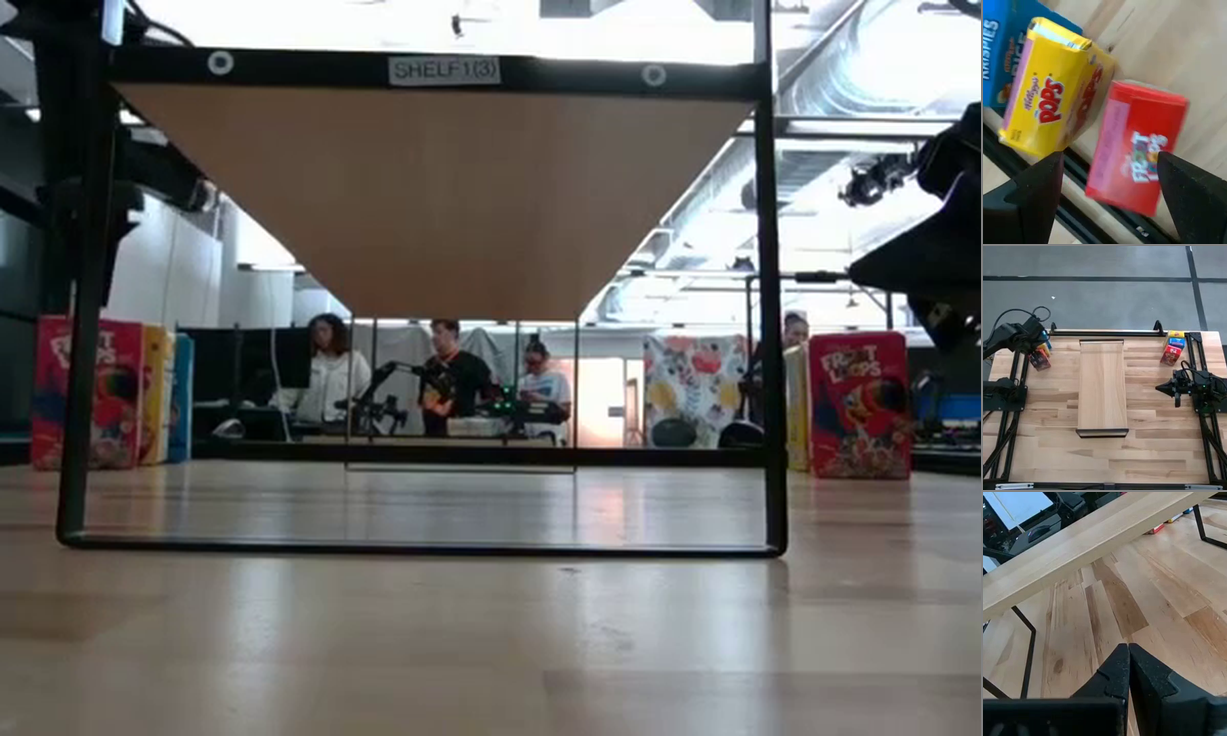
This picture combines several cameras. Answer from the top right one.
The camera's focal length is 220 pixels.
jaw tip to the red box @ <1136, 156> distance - 1.9 cm
